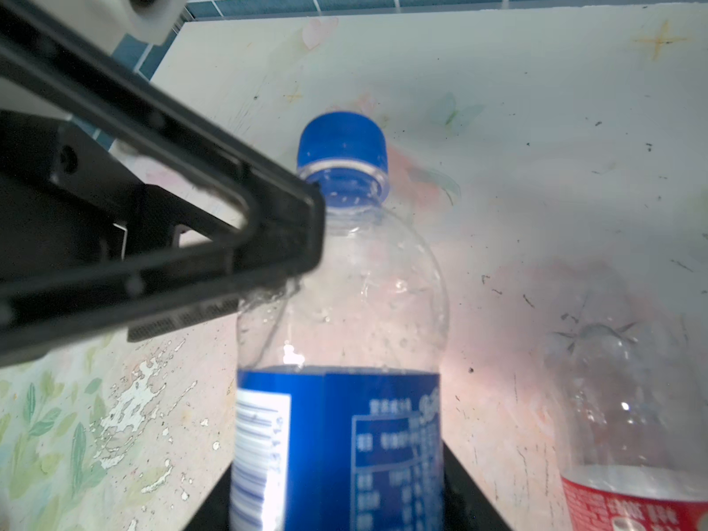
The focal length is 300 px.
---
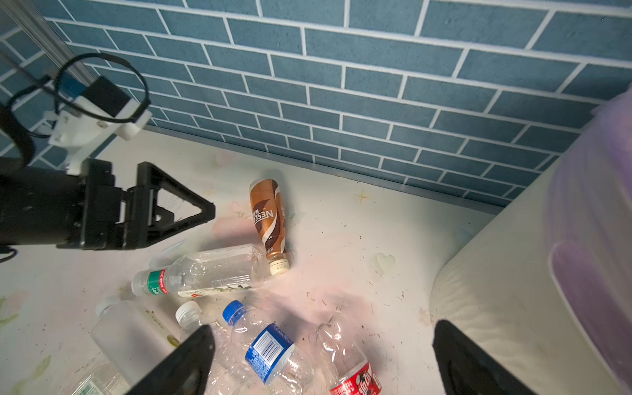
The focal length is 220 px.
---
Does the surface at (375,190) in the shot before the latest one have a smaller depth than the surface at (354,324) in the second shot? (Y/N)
Y

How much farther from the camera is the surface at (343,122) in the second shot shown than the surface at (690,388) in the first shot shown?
25.1 centimeters

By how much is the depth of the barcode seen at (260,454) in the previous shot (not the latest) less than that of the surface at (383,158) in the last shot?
41.4 centimeters

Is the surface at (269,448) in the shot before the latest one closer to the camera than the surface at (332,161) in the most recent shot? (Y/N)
Y

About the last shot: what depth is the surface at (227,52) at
approximately 38.0 centimeters

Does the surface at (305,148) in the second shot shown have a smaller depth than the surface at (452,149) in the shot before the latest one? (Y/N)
N

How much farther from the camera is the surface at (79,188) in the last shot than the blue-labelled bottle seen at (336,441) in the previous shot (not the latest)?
12.2 centimeters

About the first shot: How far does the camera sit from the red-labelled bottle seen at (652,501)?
approximately 12.0 centimeters

